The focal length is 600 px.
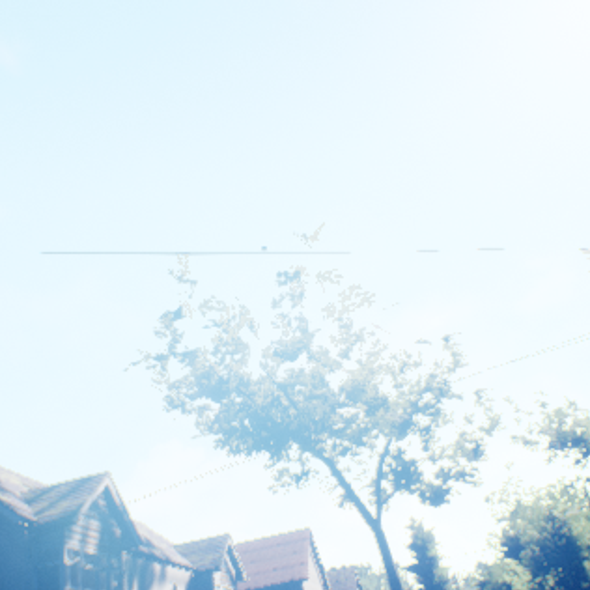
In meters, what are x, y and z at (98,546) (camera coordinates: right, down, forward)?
(-7.26, 9.32, 21.10)

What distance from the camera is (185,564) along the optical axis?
30.3m

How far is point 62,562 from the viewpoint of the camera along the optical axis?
1883cm

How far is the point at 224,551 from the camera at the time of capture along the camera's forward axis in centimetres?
3302

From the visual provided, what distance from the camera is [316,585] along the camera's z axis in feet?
157

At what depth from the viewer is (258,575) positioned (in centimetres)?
4425

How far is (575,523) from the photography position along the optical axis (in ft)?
64.6

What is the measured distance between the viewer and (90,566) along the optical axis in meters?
20.3

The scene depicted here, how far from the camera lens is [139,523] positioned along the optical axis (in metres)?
37.5

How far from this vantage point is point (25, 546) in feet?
61.8
